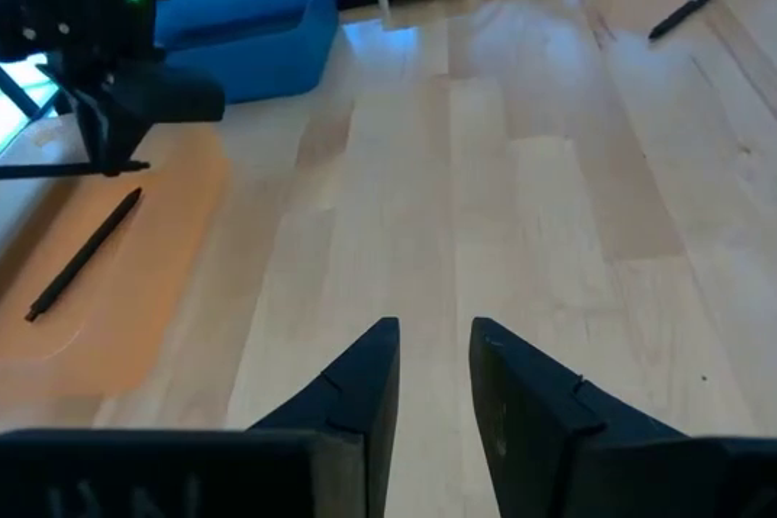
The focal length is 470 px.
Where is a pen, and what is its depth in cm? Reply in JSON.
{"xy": [63, 279], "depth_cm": 37.9}
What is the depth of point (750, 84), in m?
0.37
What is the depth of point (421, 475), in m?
0.24
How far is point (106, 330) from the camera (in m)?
0.28
